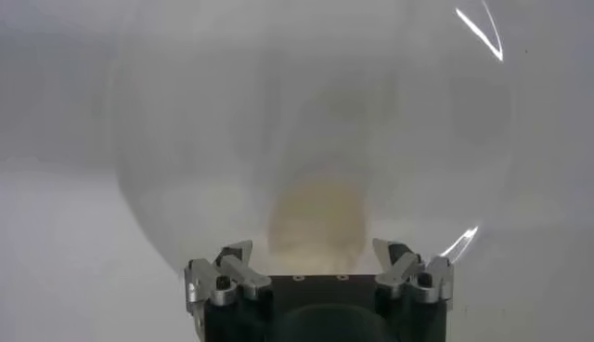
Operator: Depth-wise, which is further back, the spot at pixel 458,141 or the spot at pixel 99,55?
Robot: The spot at pixel 458,141 is the more distant one.
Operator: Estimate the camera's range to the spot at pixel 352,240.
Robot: I'd say 26.3 centimetres.
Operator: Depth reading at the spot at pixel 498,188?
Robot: About 28.0 centimetres.
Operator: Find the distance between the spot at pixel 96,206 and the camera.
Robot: Roughly 23.1 centimetres.
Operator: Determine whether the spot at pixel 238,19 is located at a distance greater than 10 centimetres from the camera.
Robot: yes
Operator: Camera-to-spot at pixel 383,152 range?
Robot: The depth is 25.9 centimetres.
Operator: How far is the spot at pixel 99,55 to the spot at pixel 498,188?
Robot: Just about 34.7 centimetres.
